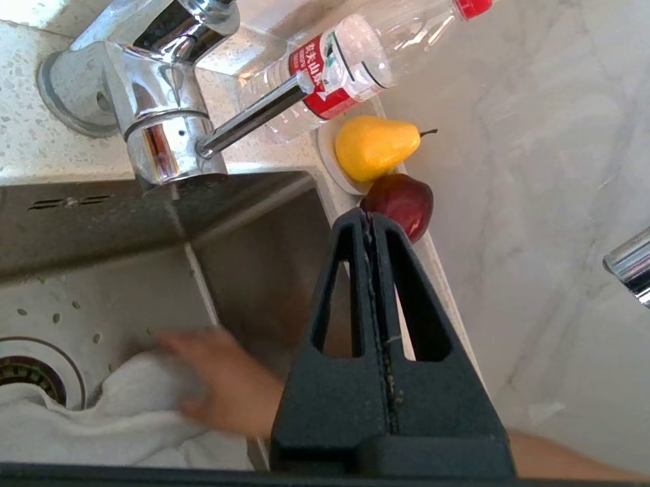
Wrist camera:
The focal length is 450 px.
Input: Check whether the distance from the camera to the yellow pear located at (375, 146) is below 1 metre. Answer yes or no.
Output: Yes
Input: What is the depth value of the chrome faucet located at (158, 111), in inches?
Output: 8.1 inches
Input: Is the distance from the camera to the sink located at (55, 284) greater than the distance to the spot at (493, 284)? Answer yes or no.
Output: No
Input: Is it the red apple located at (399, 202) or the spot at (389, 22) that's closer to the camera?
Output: The spot at (389, 22)
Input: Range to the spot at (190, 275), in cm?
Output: 55.3 centimetres
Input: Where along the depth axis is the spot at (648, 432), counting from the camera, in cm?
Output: 45.5 centimetres
